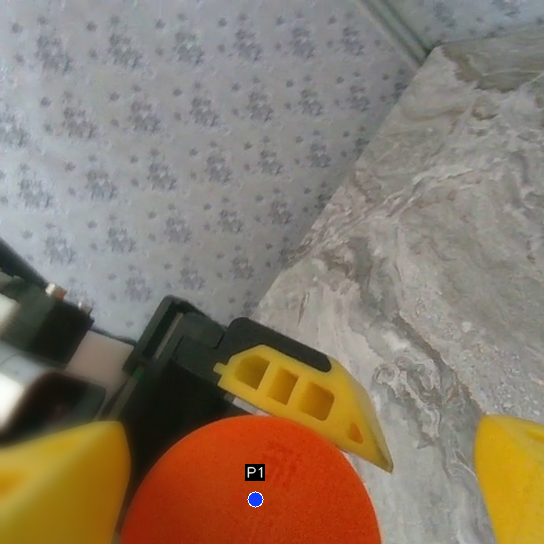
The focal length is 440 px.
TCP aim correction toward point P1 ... Left by 0.9cm / down by 0.2cm
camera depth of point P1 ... 8.2cm
